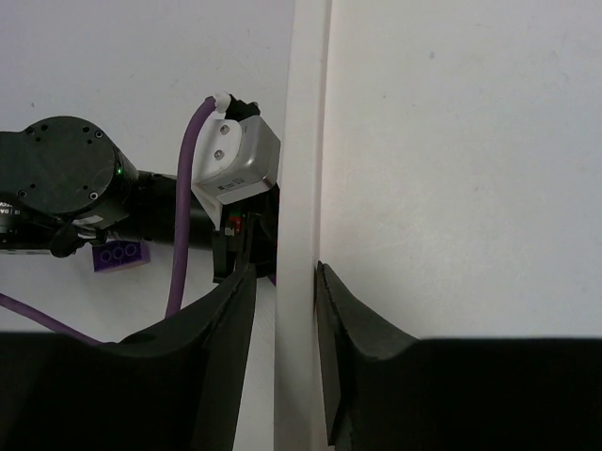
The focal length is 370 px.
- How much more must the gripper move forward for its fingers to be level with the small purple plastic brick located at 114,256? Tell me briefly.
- Roughly 15.8 cm ahead of the tips.
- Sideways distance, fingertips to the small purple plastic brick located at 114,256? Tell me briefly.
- 20.7 cm to the left, more or less.
